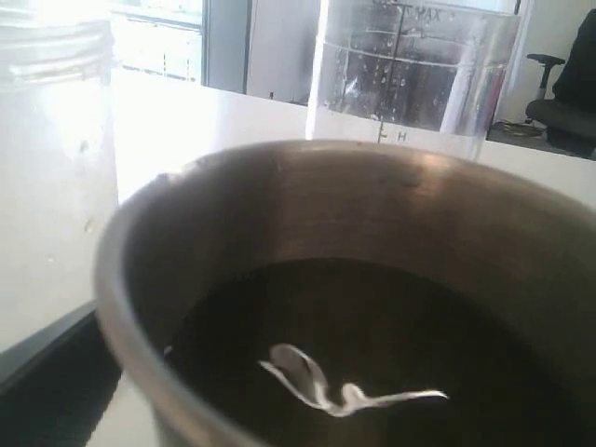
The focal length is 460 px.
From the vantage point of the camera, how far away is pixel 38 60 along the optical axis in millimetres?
108

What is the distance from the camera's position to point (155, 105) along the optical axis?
54.5 centimetres

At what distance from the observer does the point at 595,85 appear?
2205 millimetres

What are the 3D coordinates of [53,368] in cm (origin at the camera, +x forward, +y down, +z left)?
(8.9, 3.2, 4.7)

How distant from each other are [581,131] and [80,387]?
8.413 feet

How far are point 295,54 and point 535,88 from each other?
4.786 ft

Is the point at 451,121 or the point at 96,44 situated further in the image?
the point at 451,121

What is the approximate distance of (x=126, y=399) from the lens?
18.5cm

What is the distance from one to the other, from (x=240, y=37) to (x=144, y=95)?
1706 mm

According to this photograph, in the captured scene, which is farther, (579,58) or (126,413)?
(579,58)

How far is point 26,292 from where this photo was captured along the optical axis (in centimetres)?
13.0

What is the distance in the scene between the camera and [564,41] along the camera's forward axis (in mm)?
2572

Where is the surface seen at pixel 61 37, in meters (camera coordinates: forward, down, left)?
(0.114, -0.040, 0.058)

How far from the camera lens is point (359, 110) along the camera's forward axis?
0.19 metres

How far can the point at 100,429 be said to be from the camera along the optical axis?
17.2 cm

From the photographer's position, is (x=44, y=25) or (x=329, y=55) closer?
(x=44, y=25)

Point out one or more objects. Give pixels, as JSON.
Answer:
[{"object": "tumbler", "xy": [353, 308]}, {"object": "pale scrap", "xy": [344, 393]}]

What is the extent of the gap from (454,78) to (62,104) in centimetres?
14.3
